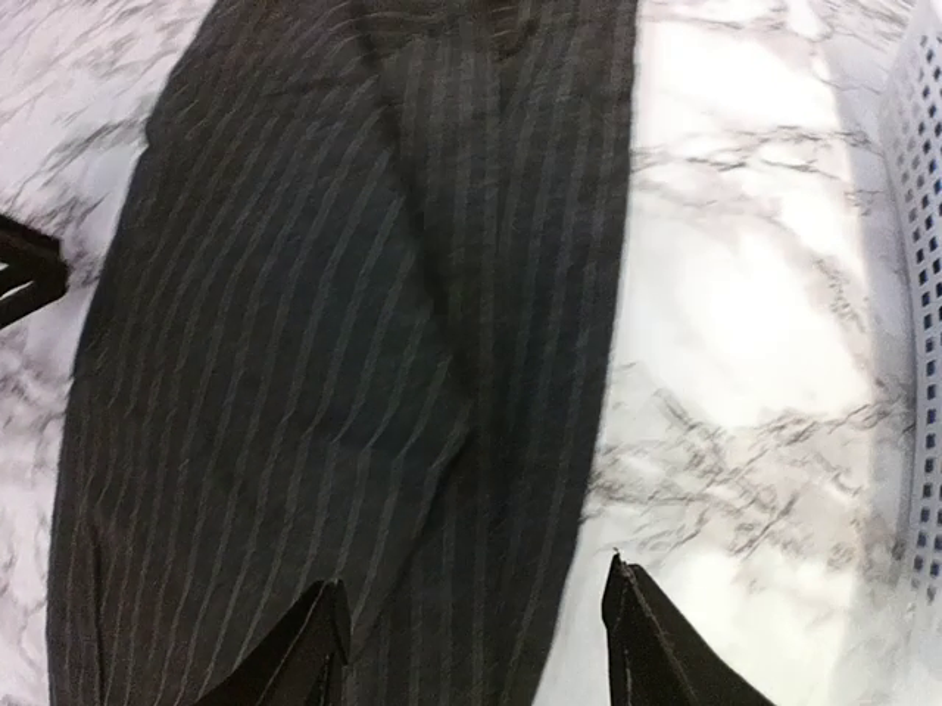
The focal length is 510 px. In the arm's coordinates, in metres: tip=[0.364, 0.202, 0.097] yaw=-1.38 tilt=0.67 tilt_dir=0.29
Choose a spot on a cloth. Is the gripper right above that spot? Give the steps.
Cloth: at (342, 361)
Where the gripper would land: (478, 545)
Offset right in the image ~ -0.049 m
Offset up in the image ~ 0.064 m
Image right, in the arm's axes = (cos(yaw), sin(yaw)) = (cos(-1.38), sin(-1.38)) = (0.190, -0.982)
Image up, in the arm's axes = (-sin(yaw), cos(yaw)) = (0.982, 0.190)
Move = offset right * image right + offset up * image up = -0.049 * (0.190, -0.982) + 0.064 * (0.982, 0.190) = (0.054, 0.060) m
Goal = tip + move = (0.364, 0.202) + (0.054, 0.060) = (0.418, 0.262) m
Distance to move = sqrt(0.054**2 + 0.060**2) = 0.081 m
Lined up (within 0.02 m)? 0.081 >= 0.02, so no
